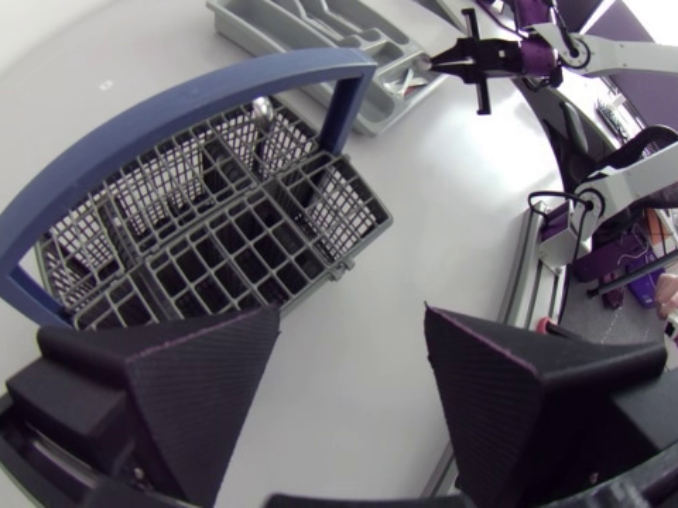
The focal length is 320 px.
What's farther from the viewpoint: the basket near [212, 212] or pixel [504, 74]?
pixel [504, 74]
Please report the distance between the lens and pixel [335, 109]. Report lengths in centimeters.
roughly 19.0 centimeters
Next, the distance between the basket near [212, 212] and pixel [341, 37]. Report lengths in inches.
roughly 19.0 inches
